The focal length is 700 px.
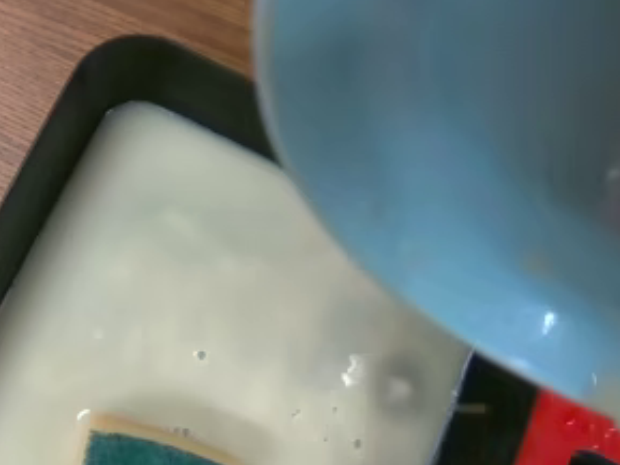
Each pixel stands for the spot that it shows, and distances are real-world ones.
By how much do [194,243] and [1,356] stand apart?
82mm

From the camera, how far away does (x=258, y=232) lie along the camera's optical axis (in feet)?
0.887

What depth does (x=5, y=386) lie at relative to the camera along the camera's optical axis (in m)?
0.234

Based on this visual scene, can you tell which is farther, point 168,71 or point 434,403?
point 434,403

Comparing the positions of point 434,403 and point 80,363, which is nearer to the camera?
point 80,363

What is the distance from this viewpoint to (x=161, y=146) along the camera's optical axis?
26.8cm

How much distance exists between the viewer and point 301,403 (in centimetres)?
25.9

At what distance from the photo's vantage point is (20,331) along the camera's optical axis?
9.42 inches

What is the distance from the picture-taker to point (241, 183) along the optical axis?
0.273 meters

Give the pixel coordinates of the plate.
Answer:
(597, 95)

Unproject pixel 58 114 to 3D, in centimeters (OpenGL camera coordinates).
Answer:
(-8.5, 4.0, -22.7)

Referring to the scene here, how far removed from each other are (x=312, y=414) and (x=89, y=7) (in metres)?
0.184

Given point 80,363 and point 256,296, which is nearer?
point 80,363

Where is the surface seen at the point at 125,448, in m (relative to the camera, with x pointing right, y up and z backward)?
(-0.066, -0.077, -0.240)

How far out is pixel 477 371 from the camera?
0.894ft

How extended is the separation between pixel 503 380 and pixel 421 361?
31 millimetres

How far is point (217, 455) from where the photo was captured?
0.813ft
